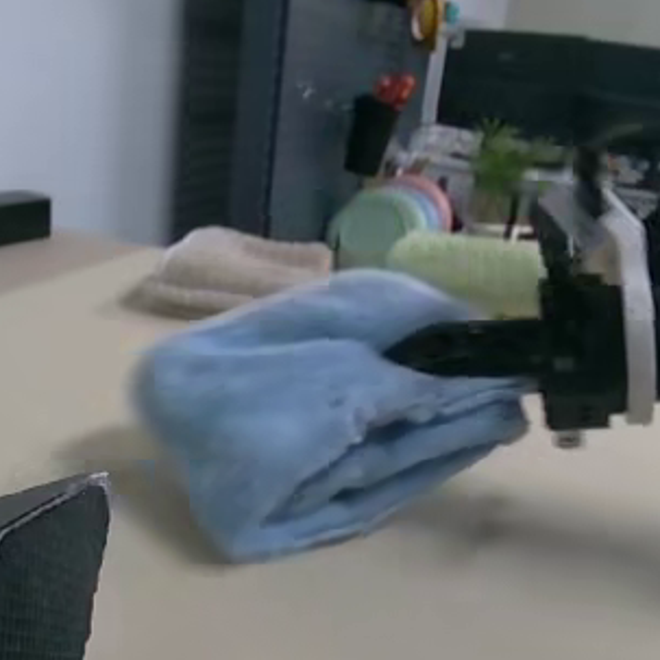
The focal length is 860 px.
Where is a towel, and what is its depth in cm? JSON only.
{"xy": [297, 436], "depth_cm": 31.7}
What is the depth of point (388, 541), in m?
0.35
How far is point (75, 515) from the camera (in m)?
0.09
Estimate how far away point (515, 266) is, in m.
0.58
